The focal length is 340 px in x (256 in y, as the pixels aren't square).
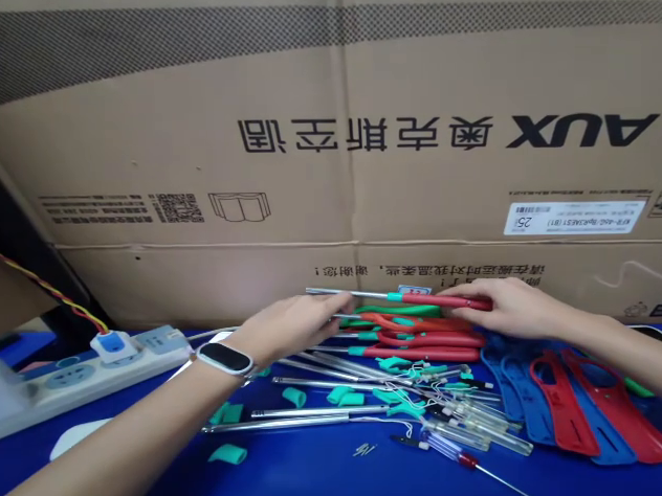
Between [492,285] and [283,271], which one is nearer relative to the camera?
[492,285]

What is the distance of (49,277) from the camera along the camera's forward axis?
0.495 m

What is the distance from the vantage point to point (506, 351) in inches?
13.97

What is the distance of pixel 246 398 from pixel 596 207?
45.9 cm

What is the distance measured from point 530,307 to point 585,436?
0.488ft

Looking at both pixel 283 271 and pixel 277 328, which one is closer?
pixel 277 328

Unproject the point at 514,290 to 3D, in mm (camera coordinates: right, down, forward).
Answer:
(178, 53, 299)

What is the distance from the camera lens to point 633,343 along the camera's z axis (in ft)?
0.698

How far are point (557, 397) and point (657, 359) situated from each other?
108mm

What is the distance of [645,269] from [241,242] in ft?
1.636

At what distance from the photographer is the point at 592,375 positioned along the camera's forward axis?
0.964 ft

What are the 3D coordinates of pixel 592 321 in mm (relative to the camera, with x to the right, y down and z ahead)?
(220, 80, 245)

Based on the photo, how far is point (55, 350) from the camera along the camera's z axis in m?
0.512

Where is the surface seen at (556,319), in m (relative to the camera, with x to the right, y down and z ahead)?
(0.198, 0.082, 0.260)

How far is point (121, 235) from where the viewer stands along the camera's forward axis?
0.435 m

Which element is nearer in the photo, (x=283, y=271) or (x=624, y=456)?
(x=624, y=456)

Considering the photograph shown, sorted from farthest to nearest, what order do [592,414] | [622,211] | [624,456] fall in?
1. [622,211]
2. [592,414]
3. [624,456]

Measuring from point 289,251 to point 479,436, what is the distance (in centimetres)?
32.4

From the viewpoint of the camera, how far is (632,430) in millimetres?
228

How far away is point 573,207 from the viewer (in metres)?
0.341

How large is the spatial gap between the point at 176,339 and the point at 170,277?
0.102 meters

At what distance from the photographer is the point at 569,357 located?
1.047 feet

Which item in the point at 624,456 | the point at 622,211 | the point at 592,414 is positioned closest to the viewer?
the point at 624,456
